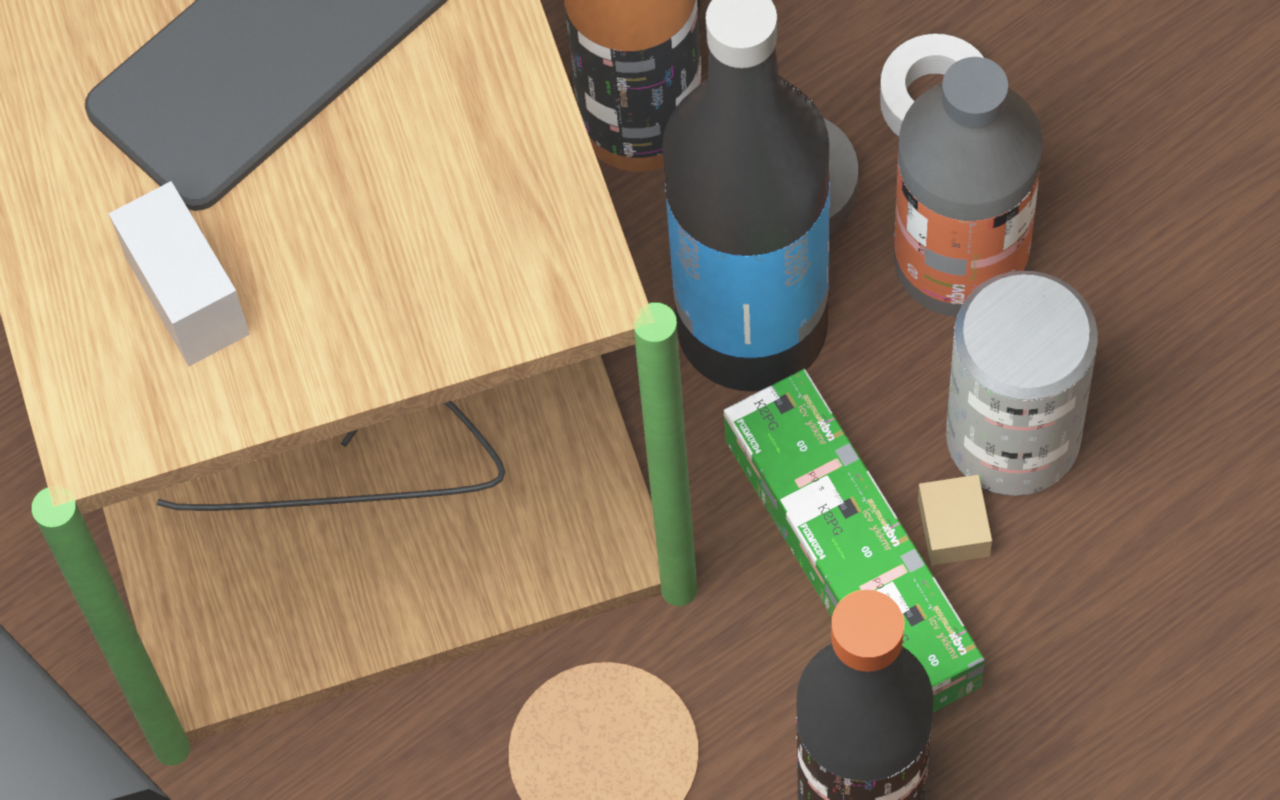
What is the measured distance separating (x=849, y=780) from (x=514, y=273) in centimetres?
28.1

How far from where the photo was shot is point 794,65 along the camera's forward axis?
1.89 metres

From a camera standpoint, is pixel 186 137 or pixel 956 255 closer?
pixel 186 137

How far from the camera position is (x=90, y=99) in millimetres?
1541

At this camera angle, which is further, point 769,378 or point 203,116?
point 769,378

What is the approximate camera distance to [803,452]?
1753 mm

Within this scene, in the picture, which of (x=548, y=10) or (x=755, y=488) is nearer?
(x=755, y=488)

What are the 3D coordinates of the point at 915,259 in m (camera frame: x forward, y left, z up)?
(1.788, -0.135, 0.069)

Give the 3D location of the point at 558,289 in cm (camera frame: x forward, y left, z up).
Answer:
(150.4, 3.4, 4.6)

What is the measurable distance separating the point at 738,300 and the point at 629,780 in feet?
0.76

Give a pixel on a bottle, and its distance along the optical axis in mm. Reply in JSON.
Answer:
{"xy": [965, 185], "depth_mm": 1705}

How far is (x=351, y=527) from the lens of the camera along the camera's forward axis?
1.77m

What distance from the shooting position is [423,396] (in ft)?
4.89

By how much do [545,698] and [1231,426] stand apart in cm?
36.3

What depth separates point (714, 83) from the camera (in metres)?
1.59

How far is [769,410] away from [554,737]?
0.619 ft

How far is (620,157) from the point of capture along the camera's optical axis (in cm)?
185.3

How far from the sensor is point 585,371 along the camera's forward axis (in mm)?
1803
